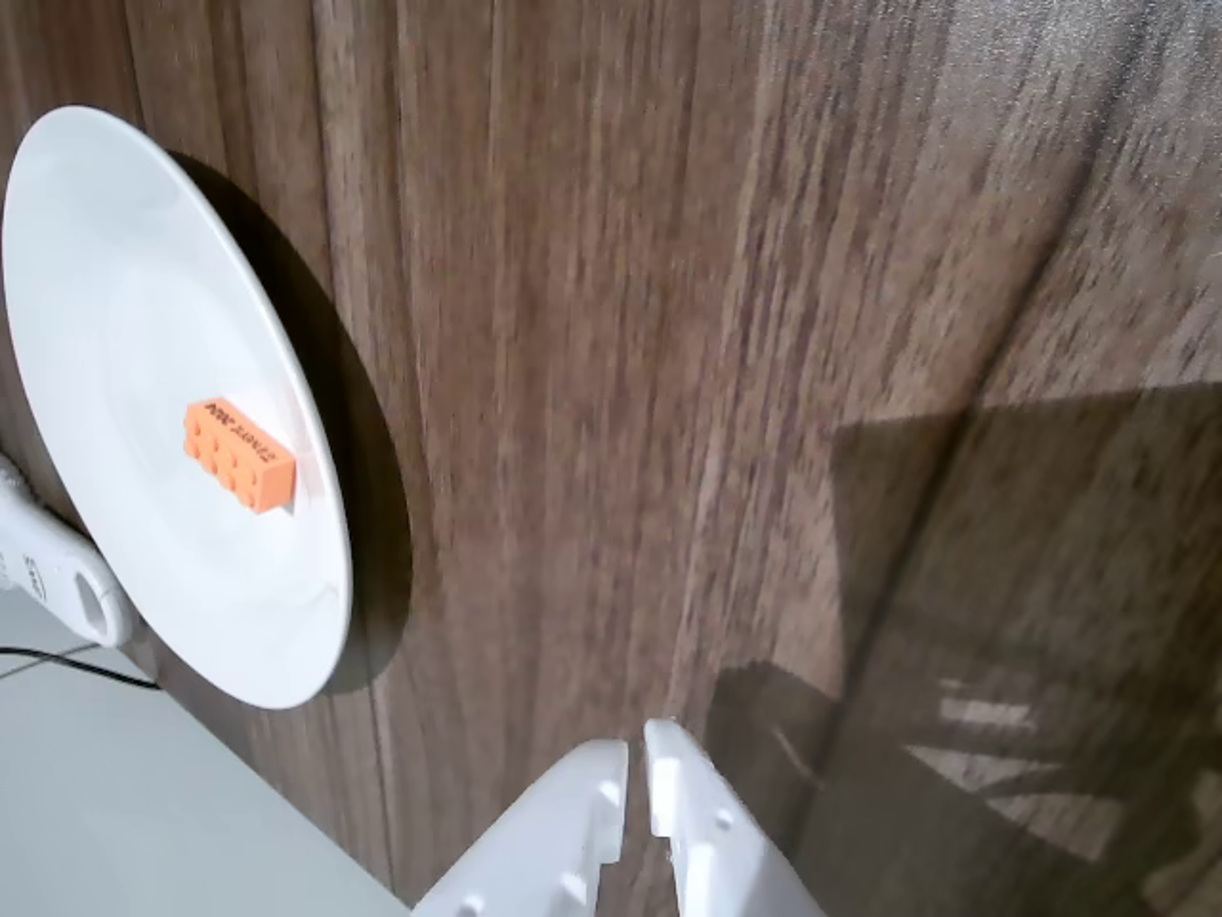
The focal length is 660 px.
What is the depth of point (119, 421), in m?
0.261
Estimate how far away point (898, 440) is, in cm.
10.0
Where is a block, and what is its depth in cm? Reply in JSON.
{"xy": [237, 453], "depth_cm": 19.4}
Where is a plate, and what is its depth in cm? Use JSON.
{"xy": [115, 287], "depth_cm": 22.6}
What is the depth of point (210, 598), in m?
0.255
